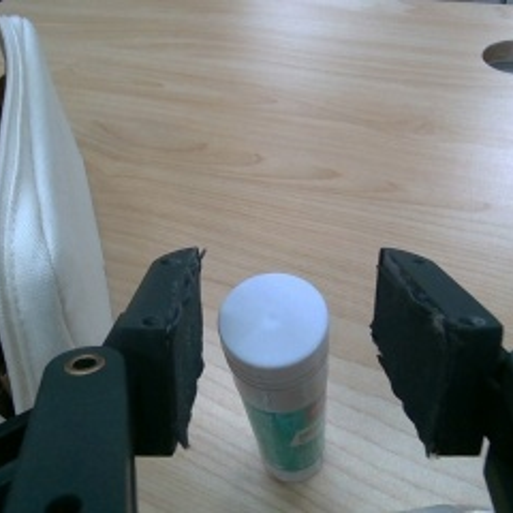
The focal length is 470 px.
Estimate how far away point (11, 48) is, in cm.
19.2
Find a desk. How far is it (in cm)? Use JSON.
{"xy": [396, 161], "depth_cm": 27.8}
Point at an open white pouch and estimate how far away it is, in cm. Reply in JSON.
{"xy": [28, 214], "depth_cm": 12.9}
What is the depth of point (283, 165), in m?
0.288
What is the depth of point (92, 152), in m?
0.322
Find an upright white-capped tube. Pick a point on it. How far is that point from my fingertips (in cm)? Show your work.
Where the fingertips would meet: at (287, 283), depth ≈ 11.2 cm
Upright white-capped tube: at (276, 370), depth ≈ 10.1 cm
Ahead = object depth - fingertip depth = 10.1 - 11.2 = -1.1 cm
Right of the fingertips ≈ -0.3 cm
Down from the fingertips ≈ 1.8 cm
Straight-line distance = √(ahead² + right² + down²) = √((-1.1)² + (-0.3)² + 1.8²) = 2.1 cm
